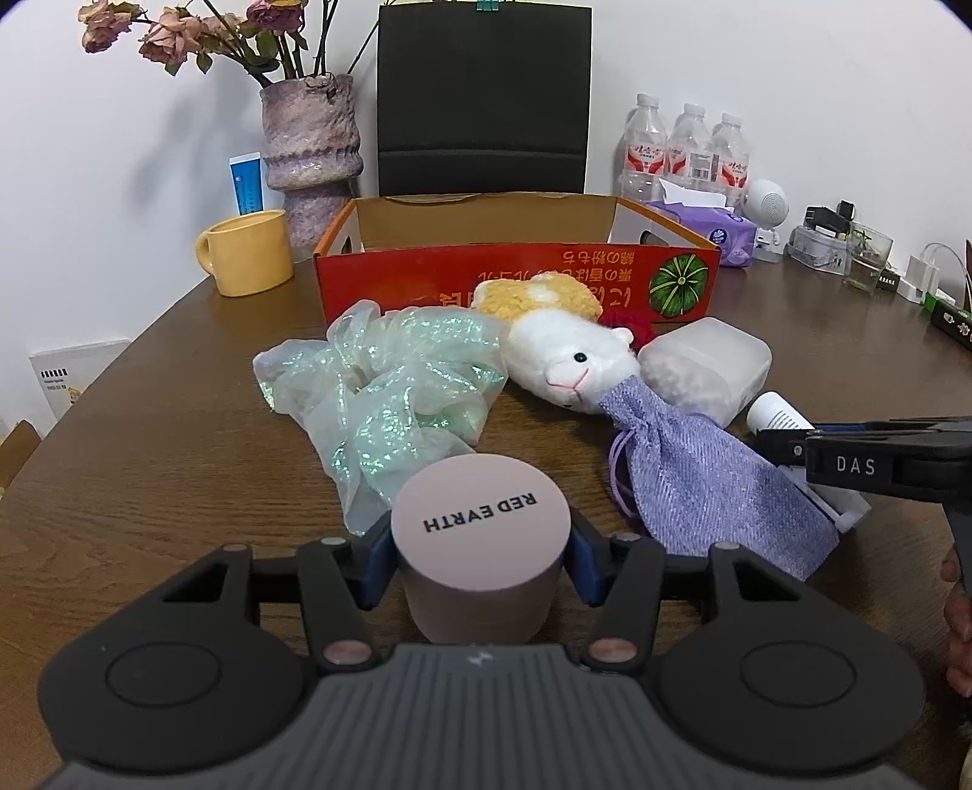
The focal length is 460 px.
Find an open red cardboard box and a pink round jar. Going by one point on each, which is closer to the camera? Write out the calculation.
Open red cardboard box: pixel (425, 271), depth ≈ 31.5 cm
Pink round jar: pixel (479, 535), depth ≈ 12.3 cm
Comparison: 12.3 < 31.5
Answer: pink round jar
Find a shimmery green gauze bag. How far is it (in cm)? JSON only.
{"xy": [389, 395], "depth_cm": 19.6}
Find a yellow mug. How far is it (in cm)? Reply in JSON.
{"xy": [245, 252], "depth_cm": 41.3}
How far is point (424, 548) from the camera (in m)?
0.12
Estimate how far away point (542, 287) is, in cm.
27.8
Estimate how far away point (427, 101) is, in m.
0.45
